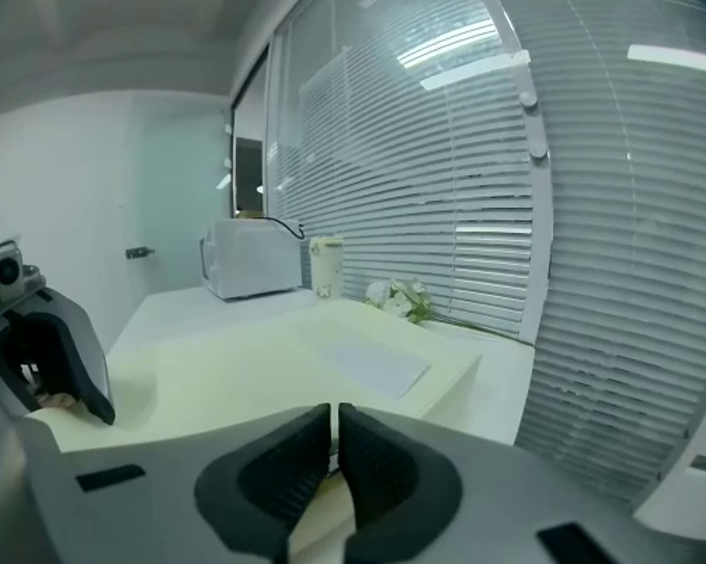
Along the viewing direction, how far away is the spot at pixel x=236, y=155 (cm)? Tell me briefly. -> About 162.0 centimeters.
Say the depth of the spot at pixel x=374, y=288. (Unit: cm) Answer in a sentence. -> The spot at pixel x=374, y=288 sits about 39.7 centimeters away.
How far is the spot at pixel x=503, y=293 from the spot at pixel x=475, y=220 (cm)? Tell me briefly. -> About 15.2 centimeters apart.
